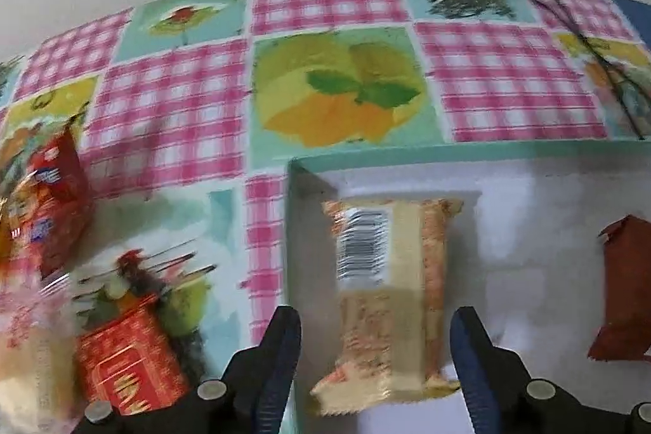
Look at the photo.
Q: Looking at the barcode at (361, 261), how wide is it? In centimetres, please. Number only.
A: 2.1
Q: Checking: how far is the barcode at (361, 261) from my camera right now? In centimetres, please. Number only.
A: 15.6
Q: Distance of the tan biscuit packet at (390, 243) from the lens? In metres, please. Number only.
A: 0.158
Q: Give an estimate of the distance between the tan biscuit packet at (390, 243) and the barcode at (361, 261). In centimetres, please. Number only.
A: 1.4
